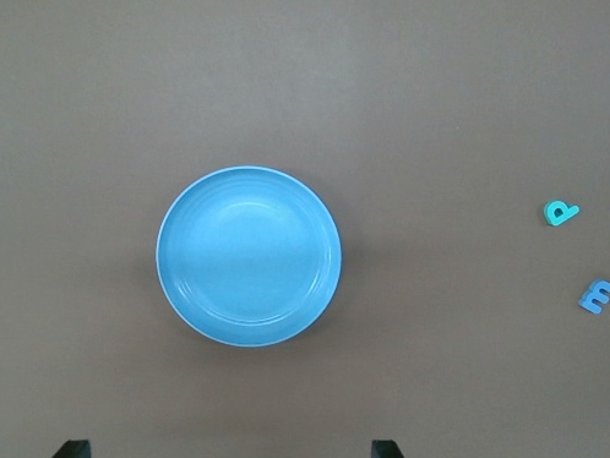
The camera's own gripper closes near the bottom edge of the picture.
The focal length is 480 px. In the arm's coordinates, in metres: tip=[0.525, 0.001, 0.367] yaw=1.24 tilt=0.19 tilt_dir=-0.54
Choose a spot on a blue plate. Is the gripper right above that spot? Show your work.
Blue plate: at (249, 241)
Going straight down, the gripper lands at: (265, 238)
Error right in the picture ≈ -0.018 m
Error up in the picture ≈ -0.003 m
Picture right, in the arm's axes = (cos(yaw), sin(yaw)) = (cos(1.24), sin(1.24)) = (0.325, 0.946)
Picture up, in the arm's axes = (-sin(yaw), cos(yaw)) = (-0.946, 0.325)
Move = error right × picture right + error up × picture up = -0.018 × (0.325, 0.946) + (-0.003) × (-0.946, 0.325) = (-0.003, -0.018) m
Goal = tip + move = (0.525, 0.001) + (-0.003, -0.018) = (0.522, -0.017) m
Distance to move = √((-0.003)² + (-0.018)²) = 0.018 m
Lined up (within 0.02 m)? 0.018 < 0.02, so yes
